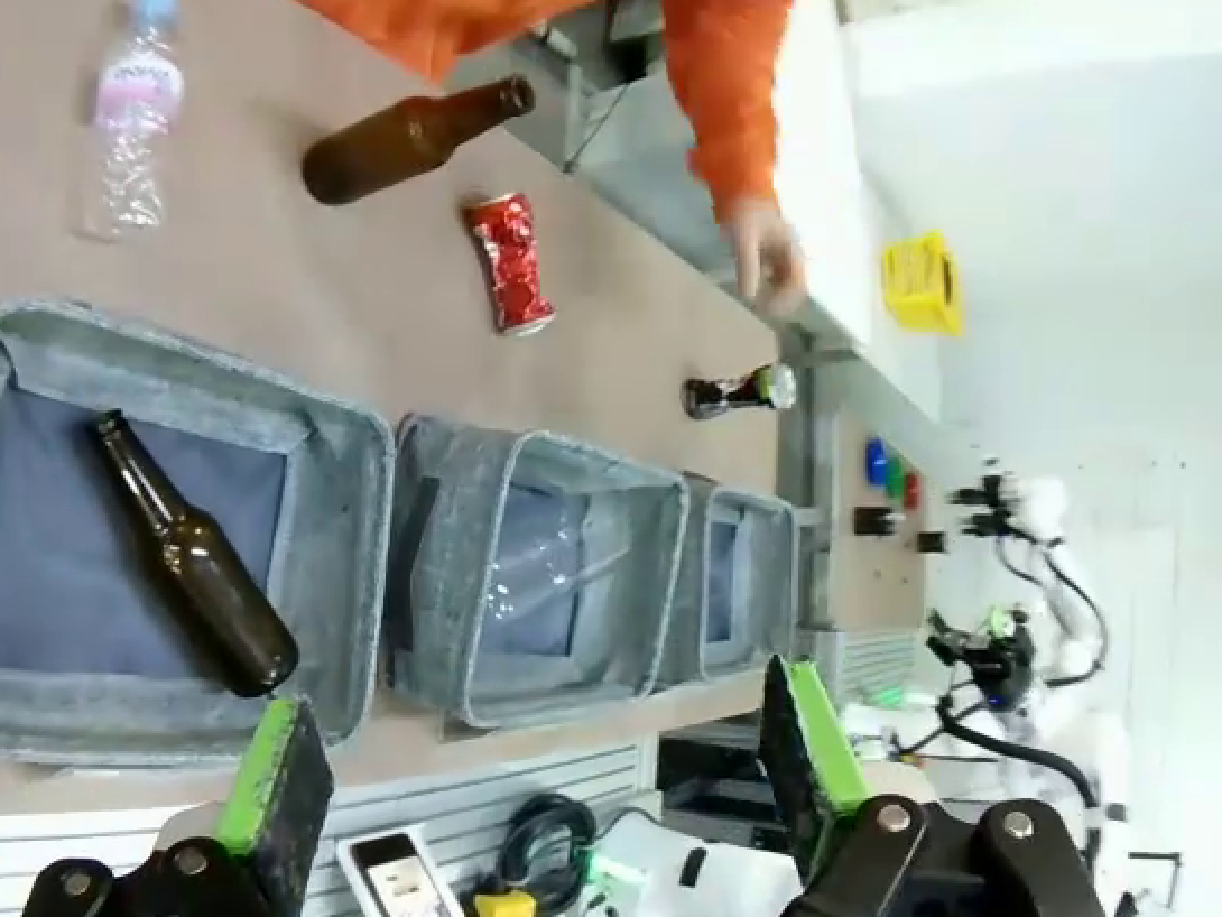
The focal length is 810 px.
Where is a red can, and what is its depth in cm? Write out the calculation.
Position in the image: (501, 223)
Opposite edges: (494, 201), (531, 330)
Apparent size = √((531 − 494)² + (330 − 201)²) = 134 px
Real size ≈ 11.8 cm
Depth = focal length × real size / apparent size = 810 × 11.8 / 134 = 71.3 cm
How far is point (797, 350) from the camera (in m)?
3.442
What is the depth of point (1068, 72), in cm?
155.7
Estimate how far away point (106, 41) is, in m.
0.434
